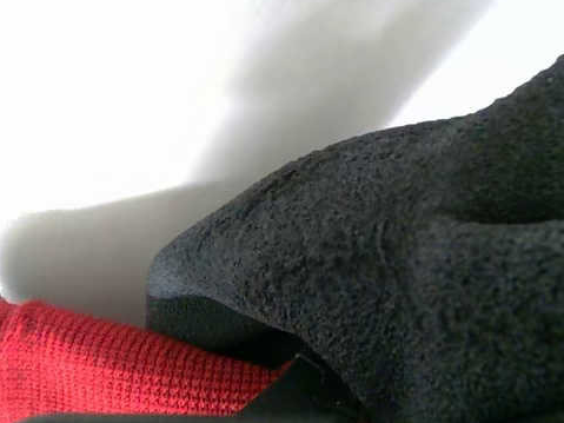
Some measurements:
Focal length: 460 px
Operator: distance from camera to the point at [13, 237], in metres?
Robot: That's 0.157 m.
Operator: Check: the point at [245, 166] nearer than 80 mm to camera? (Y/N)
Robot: N
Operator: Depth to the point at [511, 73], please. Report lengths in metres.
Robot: 0.192 m from the camera.
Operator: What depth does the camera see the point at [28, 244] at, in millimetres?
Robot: About 160 mm from the camera.
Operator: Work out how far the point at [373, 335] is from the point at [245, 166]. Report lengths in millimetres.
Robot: About 116 mm, straight-line.
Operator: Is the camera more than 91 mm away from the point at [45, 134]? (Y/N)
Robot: Y
